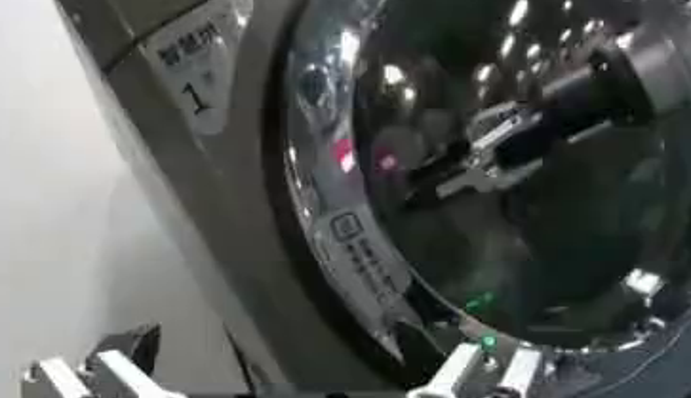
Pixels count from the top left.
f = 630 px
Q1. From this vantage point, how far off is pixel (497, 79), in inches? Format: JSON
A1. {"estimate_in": 28.3}

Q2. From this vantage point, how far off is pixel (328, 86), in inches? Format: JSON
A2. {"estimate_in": 24.7}

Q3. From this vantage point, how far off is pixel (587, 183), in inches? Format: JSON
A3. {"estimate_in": 27.9}

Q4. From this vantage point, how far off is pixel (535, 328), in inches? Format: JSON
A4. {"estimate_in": 26.0}

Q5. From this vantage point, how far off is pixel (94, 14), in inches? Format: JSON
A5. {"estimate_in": 24.7}

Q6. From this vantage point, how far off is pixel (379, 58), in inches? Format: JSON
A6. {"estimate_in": 26.3}

